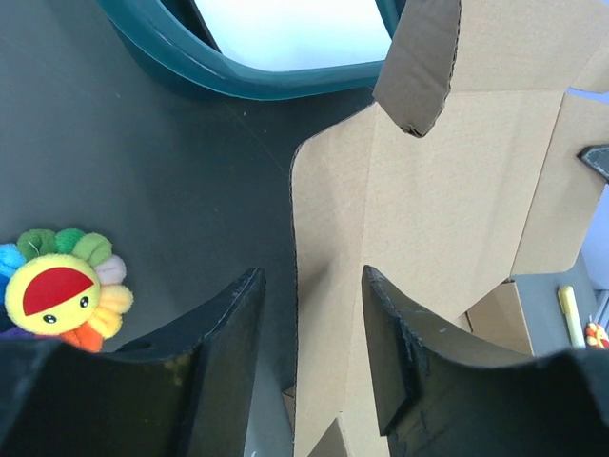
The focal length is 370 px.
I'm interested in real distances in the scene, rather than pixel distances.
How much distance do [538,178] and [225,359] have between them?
0.330 m

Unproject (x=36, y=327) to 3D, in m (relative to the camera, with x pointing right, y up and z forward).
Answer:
(-0.131, -0.047, 0.176)

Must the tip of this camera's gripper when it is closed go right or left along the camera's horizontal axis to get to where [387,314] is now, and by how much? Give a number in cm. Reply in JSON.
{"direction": "right", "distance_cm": 1.9}

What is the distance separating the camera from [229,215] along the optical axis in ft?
0.873

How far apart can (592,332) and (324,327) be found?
721 mm

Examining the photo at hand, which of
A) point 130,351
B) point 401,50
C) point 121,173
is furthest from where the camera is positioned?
point 121,173

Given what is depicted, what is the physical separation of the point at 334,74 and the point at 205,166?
10.7 cm

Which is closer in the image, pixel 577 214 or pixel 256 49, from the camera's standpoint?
pixel 256 49

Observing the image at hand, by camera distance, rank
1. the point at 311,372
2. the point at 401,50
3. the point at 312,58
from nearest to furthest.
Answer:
the point at 401,50, the point at 311,372, the point at 312,58

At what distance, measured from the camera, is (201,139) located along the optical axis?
260mm

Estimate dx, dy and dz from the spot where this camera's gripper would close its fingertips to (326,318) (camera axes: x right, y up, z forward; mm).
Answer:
(6, -18, 7)

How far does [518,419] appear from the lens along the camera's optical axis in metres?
0.041

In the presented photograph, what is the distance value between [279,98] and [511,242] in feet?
0.823

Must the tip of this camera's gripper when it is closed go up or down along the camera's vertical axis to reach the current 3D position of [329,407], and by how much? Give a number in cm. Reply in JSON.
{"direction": "down", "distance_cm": 7.3}

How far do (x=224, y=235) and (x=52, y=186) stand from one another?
10.4 centimetres

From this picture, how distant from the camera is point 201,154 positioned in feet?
0.848

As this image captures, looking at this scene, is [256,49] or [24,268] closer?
[24,268]

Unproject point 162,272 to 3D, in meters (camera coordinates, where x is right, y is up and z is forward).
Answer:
(-0.092, -0.027, 0.232)

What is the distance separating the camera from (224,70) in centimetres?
18.4

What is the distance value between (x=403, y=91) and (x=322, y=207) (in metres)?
0.048

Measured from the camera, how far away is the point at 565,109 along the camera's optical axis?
0.299 m

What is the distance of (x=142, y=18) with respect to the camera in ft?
0.537

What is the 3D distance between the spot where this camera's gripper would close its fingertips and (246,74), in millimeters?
113

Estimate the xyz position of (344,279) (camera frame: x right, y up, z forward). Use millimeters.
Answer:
(15, -21, 158)

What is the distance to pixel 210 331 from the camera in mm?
83

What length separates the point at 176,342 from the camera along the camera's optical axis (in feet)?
0.252
